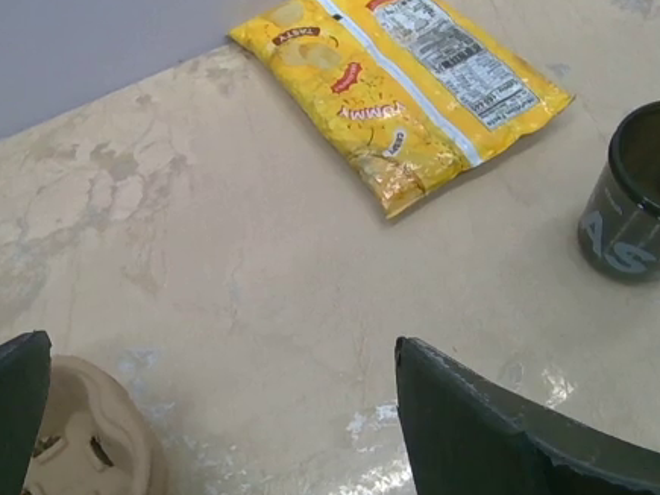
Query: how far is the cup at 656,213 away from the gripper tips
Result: About 28.6cm.
